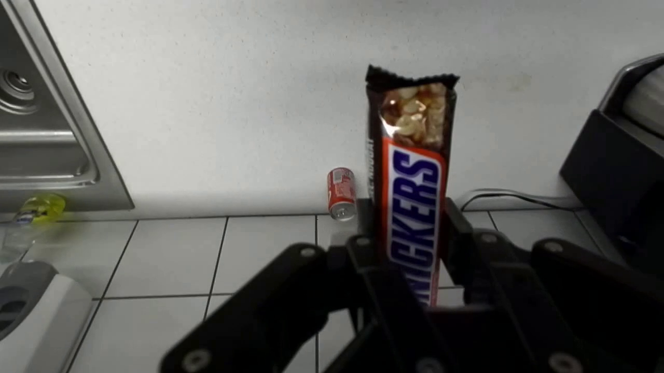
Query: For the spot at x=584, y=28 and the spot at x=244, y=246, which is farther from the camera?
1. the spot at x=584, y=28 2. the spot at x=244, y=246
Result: 2. the spot at x=244, y=246
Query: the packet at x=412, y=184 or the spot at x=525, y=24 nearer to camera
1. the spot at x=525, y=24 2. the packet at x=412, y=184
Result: 2. the packet at x=412, y=184
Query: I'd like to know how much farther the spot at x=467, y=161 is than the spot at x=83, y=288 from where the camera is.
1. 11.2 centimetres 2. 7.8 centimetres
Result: 1. 11.2 centimetres
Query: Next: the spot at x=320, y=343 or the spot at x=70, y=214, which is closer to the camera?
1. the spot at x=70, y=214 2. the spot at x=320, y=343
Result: 2. the spot at x=320, y=343
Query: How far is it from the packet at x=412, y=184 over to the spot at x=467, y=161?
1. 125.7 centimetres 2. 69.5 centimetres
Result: 2. 69.5 centimetres
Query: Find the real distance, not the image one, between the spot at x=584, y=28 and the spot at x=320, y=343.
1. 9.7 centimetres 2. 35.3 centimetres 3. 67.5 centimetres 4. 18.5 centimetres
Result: 3. 67.5 centimetres
